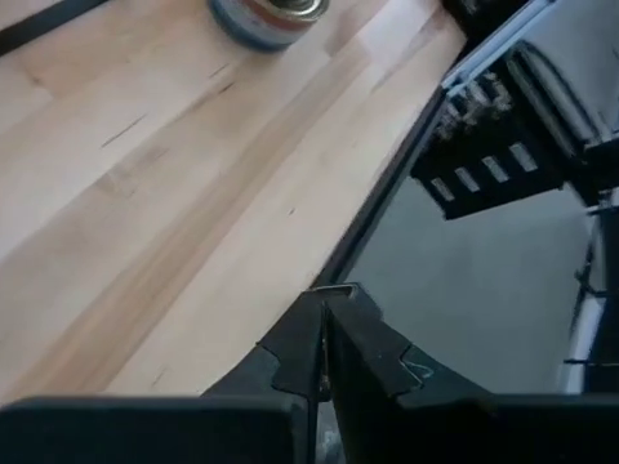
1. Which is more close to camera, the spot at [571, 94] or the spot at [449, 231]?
the spot at [571, 94]
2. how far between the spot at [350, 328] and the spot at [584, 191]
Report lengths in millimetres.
604 mm
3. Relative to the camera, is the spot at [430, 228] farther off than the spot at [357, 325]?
yes
